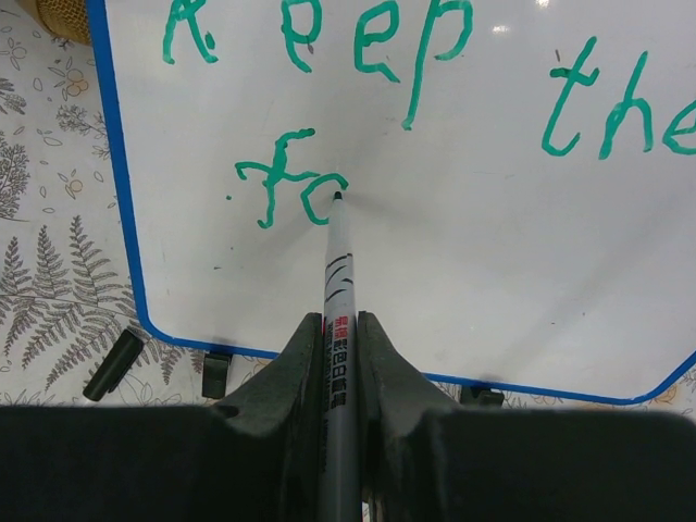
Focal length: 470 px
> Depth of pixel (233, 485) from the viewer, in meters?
It's roughly 0.046 m from the lens.
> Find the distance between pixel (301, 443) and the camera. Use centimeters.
Maybe 7.5 cm.
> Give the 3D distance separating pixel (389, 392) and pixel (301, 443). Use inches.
It's about 0.7 in.
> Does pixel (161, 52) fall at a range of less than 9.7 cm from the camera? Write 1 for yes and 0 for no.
0
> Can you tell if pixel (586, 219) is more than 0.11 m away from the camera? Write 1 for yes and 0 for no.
1
